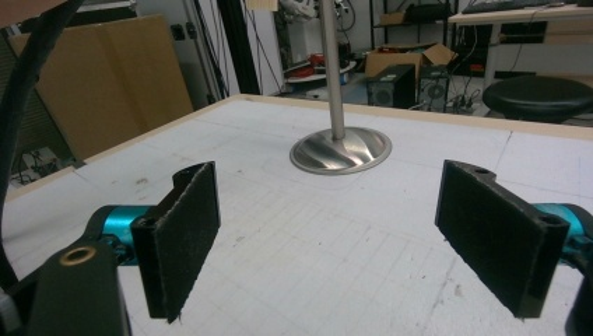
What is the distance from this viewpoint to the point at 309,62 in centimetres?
313.9

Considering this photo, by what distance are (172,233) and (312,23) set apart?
354.8cm

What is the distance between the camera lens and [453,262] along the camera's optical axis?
24.7 centimetres

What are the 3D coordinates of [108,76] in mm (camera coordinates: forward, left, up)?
(1637, 1018, 495)

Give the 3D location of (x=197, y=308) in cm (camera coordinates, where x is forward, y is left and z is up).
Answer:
(24.7, 8.0, -11.5)

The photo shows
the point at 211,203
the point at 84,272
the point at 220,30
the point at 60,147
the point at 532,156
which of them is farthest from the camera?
the point at 60,147

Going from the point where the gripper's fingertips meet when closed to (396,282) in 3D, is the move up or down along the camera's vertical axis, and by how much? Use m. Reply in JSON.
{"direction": "down", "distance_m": 0.084}

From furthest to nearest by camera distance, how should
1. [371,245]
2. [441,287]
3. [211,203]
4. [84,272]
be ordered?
1. [371,245]
2. [441,287]
3. [211,203]
4. [84,272]

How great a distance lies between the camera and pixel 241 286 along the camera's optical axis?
0.855 feet

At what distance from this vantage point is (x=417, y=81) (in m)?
1.877

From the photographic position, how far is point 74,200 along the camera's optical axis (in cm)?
44.5

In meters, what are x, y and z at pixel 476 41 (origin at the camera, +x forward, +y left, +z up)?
(2.405, -1.434, 1.006)

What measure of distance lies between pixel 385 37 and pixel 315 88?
3.077 feet

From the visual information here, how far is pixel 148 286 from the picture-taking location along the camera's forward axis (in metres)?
0.066

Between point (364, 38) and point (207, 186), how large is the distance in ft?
11.939

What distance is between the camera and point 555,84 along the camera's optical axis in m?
1.043

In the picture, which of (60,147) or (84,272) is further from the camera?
(60,147)

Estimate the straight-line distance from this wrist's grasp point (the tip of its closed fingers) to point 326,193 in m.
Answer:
0.248

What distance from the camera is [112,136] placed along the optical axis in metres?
1.714

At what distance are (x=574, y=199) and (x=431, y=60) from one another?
2331 mm

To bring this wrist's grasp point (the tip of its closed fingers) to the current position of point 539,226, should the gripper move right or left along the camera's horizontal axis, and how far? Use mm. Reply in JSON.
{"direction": "right", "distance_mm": 42}

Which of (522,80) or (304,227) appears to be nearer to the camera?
(304,227)

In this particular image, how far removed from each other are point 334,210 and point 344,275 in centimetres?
8.7

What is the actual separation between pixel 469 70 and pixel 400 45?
78.8 cm

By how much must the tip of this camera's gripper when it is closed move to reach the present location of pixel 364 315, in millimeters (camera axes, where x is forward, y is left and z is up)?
(107, -41, -101)

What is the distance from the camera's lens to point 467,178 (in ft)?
0.287

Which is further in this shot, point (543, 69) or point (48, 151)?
point (48, 151)
